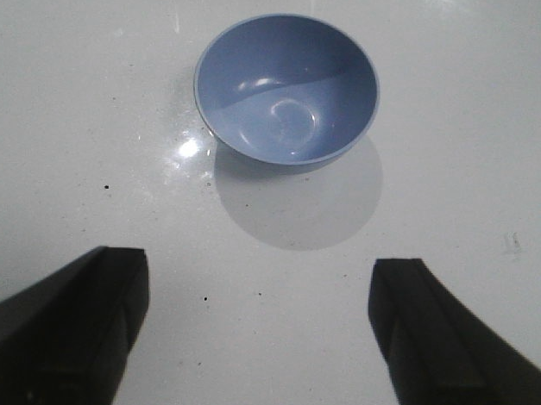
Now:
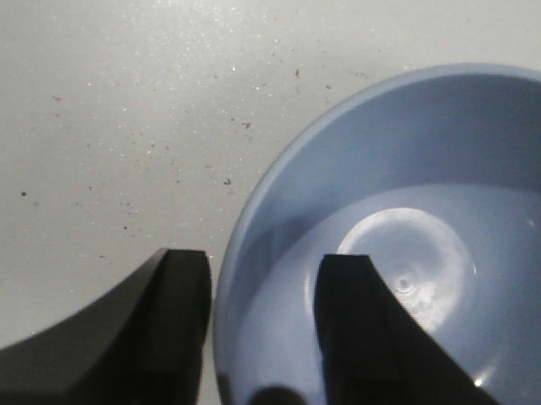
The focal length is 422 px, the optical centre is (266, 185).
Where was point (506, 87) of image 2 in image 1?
[291, 22]
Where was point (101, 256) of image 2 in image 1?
[146, 120]
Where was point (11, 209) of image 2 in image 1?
[108, 104]
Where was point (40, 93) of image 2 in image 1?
[124, 64]
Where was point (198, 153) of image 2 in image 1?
[190, 82]
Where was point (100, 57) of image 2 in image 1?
[150, 52]
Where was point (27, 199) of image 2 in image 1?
[116, 100]
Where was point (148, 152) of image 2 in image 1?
[168, 83]
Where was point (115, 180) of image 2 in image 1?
[154, 92]
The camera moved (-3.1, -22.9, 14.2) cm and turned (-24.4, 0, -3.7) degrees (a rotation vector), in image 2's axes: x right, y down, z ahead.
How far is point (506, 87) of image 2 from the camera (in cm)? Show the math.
Same point in image 1: (291, 22)
Lens distortion: small
With the camera's turn undone = (291, 22) rotated by (24.4, 0, 3.7) degrees = (320, -241)
Parallax in y = -241 − 87 = -328 px
Pixels from centre = -241 − 185 = -426 px
Depth = (focal length × move down − pixels from centre × move ahead) ÷ parallax = (422 × (-22.9) − (-426) × 14.2) ÷ (-328) = (-9663.8 − (-6049.2)) ÷ (-328) = -3614.6 ÷ (-328) = 11.0 cm
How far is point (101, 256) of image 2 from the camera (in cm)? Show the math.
Same point in image 1: (146, 120)
Lens distortion: small
With the camera's turn undone = (146, 120) rotated by (24.4, 0, 3.7) degrees = (136, -101)
Parallax in y = -101 − 256 = -357 px
Pixels from centre = -101 − 185 = -286 px
Depth = (focal length × move down − pixels from centre × move ahead) ÷ parallax = (422 × (-22.9) − (-286) × 14.2) ÷ (-357) = (-9663.8 − (-4061.2)) ÷ (-357) = -5602.6 ÷ (-357) = 15.7 cm
